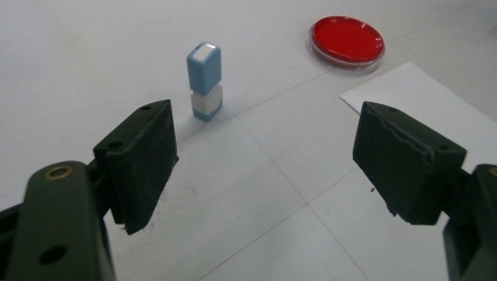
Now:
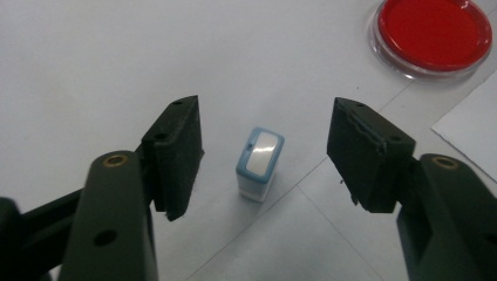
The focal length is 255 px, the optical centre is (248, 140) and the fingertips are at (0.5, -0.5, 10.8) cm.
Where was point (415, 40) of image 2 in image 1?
[336, 44]
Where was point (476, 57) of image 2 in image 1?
[377, 55]
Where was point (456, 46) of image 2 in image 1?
[363, 48]
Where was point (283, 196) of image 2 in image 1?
[224, 120]
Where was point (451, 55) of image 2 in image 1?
[361, 53]
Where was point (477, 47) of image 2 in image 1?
[376, 49]
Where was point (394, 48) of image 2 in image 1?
[322, 48]
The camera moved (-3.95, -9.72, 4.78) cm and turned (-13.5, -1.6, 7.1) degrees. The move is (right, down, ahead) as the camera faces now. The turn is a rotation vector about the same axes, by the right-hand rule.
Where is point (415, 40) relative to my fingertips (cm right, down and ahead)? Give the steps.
Match in image 1: (336, 44)
Lens distortion: small
Corrected for the turn = (336, 44) rotated by (13.5, 1.6, -7.1) degrees = (338, -47)
Shift in y = -47 - 40 = -87 px
Pixels from centre = -47 - 140 = -187 px
Depth = (focal length * move down - pixels from centre * move ahead) / shift = (255 * (-9.72) - (-187) * 4.78) / (-87) = (-2478.6 - (-893.86)) / (-87) = -1584.74 / (-87) = 18.2 cm
Right of the camera ≈ 12.0 cm
Down from the camera ≈ -7.3 cm
From the fingertips = (right, down, depth) - fingertips = (12.0, -7.3, 18.2) - (0.5, -0.5, 10.8) = (11.5, -6.8, 7.4) cm
Between the fingers? no
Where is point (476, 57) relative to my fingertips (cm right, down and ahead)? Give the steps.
Match in image 1: (377, 55)
Lens distortion: small
Corrected for the turn = (377, 55) rotated by (13.5, 1.6, -7.1) degrees = (386, -40)
Shift in y = -40 - 57 = -97 px
Pixels from centre = -40 - 140 = -180 px
Depth = (focal length * move down - pixels from centre * move ahead) / shift = (255 * (-9.72) - (-180) * 4.78) / (-97) = (-2478.6 - (-860.4)) / (-97) = -1618.2 / (-97) = 16.7 cm
Right of the camera ≈ 15.1 cm
Down from the camera ≈ -5.5 cm
From the fingertips = (right, down, depth) - fingertips = (15.1, -5.5, 16.7) - (0.5, -0.5, 10.8) = (14.6, -5.0, 5.9) cm
Between the fingers? no
